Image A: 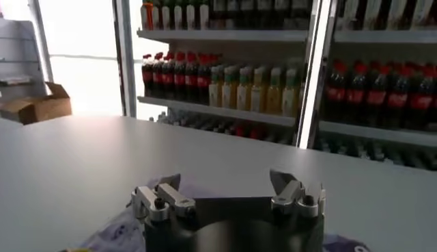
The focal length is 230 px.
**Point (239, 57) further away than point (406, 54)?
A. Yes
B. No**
A

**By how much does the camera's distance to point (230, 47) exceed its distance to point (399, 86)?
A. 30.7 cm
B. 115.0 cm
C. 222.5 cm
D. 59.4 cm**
A

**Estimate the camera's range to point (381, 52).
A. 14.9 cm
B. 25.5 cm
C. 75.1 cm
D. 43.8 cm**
C

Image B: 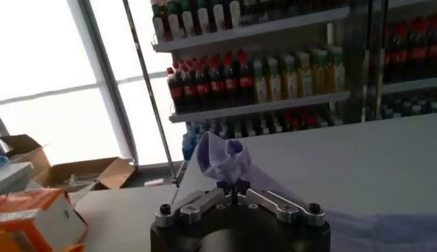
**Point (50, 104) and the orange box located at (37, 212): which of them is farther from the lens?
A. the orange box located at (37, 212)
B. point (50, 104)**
B

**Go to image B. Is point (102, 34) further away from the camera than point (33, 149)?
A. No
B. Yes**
A

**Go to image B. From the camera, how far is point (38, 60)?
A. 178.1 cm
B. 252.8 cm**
A

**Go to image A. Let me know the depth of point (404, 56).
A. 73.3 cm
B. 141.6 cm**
A

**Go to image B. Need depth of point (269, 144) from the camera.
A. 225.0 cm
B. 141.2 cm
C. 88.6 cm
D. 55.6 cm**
D

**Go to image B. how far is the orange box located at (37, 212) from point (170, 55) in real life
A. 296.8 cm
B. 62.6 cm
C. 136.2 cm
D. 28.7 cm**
C

